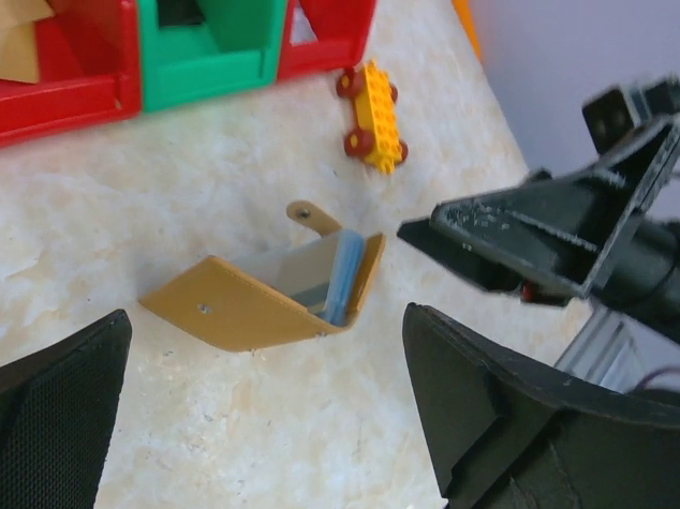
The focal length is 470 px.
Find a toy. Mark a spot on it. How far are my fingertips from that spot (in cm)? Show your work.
Where the fingertips would meet: at (273, 317), depth ≈ 14.9 cm
Toy: at (374, 145), depth ≈ 42.7 cm
Forward = object depth - fingertip depth = 42.7 - 14.9 = 27.8 cm
Right of the fingertips ≈ 9.3 cm
Down from the fingertips ≈ -12.3 cm
Distance = √(forward² + right² + down²) = √(27.8² + 9.3² + (-12.3)²) = 31.8 cm
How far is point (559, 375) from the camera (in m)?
0.092
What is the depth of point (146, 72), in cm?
28.0
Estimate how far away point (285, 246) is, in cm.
37.1
